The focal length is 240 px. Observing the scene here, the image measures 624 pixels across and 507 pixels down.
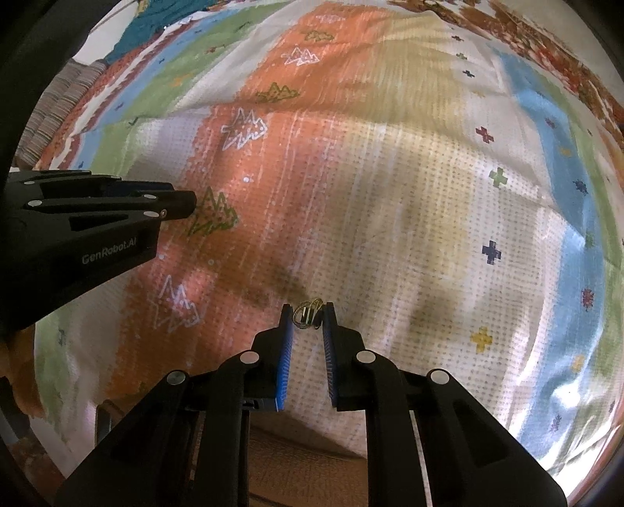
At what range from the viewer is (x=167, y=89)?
0.656ft

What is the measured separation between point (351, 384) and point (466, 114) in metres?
0.224

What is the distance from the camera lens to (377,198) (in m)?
0.142

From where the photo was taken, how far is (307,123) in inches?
5.80

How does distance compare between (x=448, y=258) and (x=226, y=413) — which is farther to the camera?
(x=448, y=258)

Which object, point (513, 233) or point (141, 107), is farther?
point (141, 107)

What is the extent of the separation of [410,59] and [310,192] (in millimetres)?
210

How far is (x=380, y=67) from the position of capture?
0.584 ft

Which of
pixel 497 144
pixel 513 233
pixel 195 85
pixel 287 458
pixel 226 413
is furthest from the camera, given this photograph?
pixel 195 85

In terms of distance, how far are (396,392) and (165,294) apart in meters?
0.143

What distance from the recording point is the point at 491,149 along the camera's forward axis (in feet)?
0.468

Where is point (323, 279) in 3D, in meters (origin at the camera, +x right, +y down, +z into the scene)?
(0.007, 0.014, 0.134)

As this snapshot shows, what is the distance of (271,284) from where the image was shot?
136mm

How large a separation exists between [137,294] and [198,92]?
205 millimetres

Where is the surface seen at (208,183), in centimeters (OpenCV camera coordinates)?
(-7.4, -5.2, 15.7)

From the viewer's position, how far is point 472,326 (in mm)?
114

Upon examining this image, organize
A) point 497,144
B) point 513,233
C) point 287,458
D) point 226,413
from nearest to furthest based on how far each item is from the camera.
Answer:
point 226,413 → point 287,458 → point 513,233 → point 497,144

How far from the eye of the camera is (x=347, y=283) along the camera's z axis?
0.433 ft

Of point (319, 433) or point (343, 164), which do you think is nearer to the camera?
point (319, 433)

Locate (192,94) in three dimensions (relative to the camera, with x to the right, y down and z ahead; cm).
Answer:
(-12.6, -16.9, 18.8)

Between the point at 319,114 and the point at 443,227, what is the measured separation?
0.365ft

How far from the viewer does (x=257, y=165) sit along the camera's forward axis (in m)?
0.155

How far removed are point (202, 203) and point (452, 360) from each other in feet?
0.622
